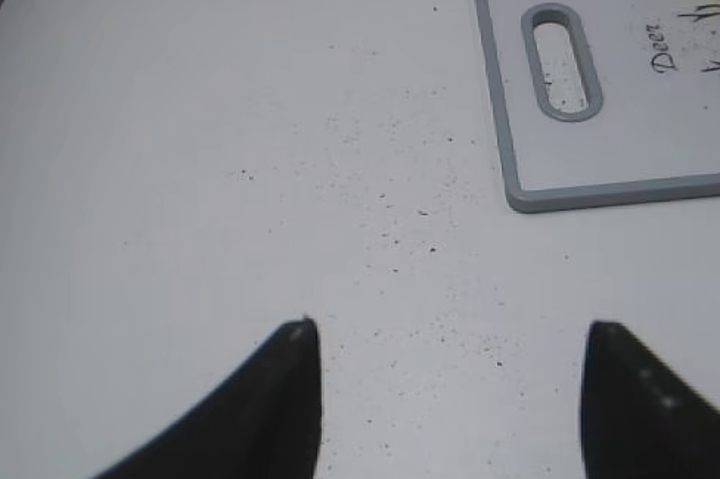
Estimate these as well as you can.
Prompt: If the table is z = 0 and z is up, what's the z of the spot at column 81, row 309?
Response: 0 mm

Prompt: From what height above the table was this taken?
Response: 328 mm

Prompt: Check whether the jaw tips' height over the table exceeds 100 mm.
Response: yes

